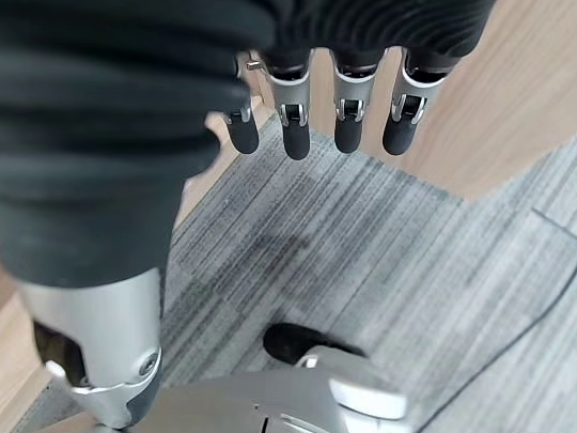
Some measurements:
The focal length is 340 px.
Operator: Range to pixel x=448, y=377? [cm] Leave out the unit.
Robot: 59.1
Operator: Range to pixel x=419, y=385? [cm] Leave out the unit.
Robot: 58.9
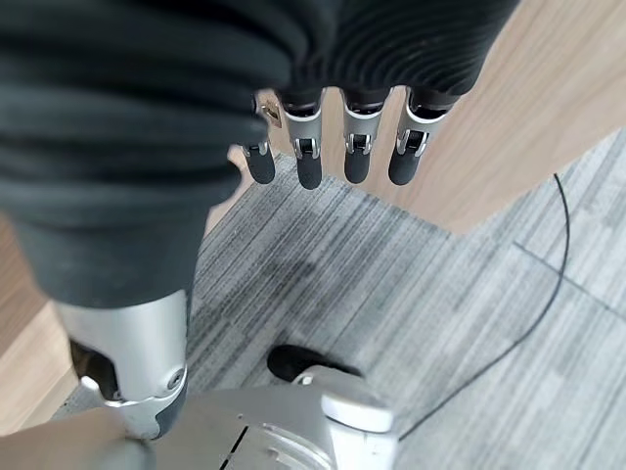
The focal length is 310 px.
Operator: Range to pixel x=446, y=357? [cm] Leave out the unit.
Robot: 60.7
Operator: Range to pixel x=115, y=423? [cm] Leave out the unit.
Robot: 14.6
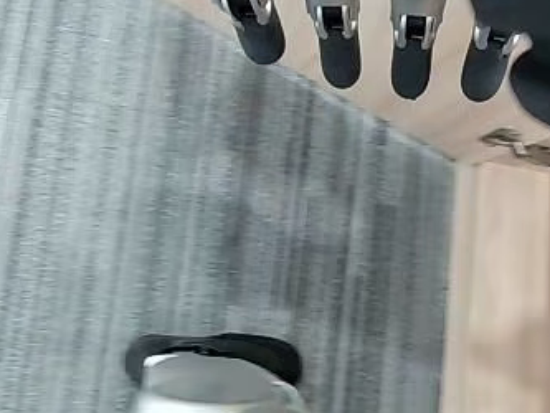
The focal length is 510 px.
Operator: Range to pixel x=80, y=314? [cm] Leave out the unit.
Robot: 60.3
Operator: Range to pixel x=327, y=116? [cm] Leave out the unit.
Robot: 65.8
